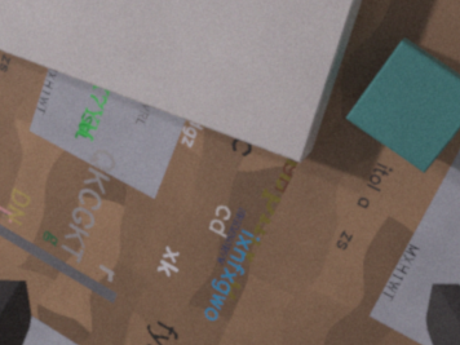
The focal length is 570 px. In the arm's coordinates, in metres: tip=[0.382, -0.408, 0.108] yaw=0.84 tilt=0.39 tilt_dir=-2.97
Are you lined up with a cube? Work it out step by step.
Cube: pixel (416, 105)
Going straight down, the gripper lands at: (333, 149)
Gap right in the image ≈ 0.036 m
Gap up in the image ≈ 0.028 m
Image right, in the arm's axes = (cos(yaw), sin(yaw)) = (cos(0.84), sin(0.84)) = (0.667, 0.745)
Image up, in the arm's axes = (-sin(yaw), cos(yaw)) = (-0.745, 0.667)
Move = gap right × image right + gap up × image up = 0.036 × (0.667, 0.745) + 0.028 × (-0.745, 0.667) = (0.003, 0.045) m
Target = tip + move = (0.382, -0.408) + (0.003, 0.045) = (0.385, -0.363) m
Distance to move = √(0.003² + 0.045²) = 0.045 m
Lined up (within 0.02 m)? 0.045 ≥ 0.02, so no
